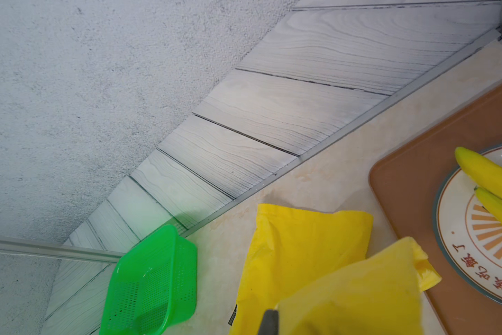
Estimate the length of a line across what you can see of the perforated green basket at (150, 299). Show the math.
Physical span: about 33.5 cm
Edges: (100, 327), (196, 256)
Span in pixels = sqrt((196 - 100)^2 + (327 - 256)^2) = 119 px
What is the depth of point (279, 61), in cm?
40.8
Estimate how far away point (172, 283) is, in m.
0.557
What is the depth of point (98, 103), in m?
0.497
